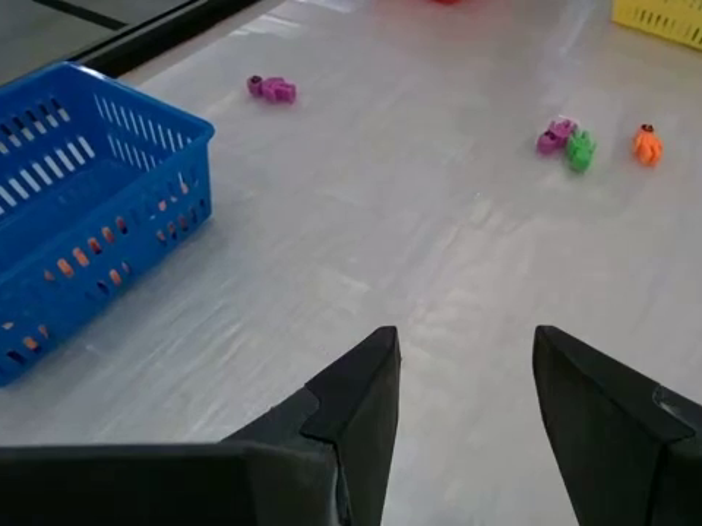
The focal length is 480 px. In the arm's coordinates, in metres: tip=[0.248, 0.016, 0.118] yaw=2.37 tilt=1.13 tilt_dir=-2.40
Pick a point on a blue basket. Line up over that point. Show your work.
Blue basket: pixel (82, 174)
Where the gripper would land: (419, 501)
Error right in the picture ≈ -0.190 m
Error up in the picture ≈ 0.154 m
Picture right, in the arm's axes = (cos(yaw), sin(yaw)) = (cos(2.37), sin(2.37)) = (-0.717, 0.697)
Picture up, in the arm's axes = (-sin(yaw), cos(yaw)) = (-0.697, -0.717)
Move = error right · picture right + error up · picture up = -0.190 · (-0.717, 0.697) + 0.154 · (-0.697, -0.717) = (0.029, -0.243) m
Target = tip + move = (0.248, 0.016) + (0.029, -0.243) = (0.277, -0.227) m
Length of the move = √(0.029² + (-0.243)²) = 0.245 m
Already lined up (within 0.02 m)? 0.245 ≥ 0.02, so no
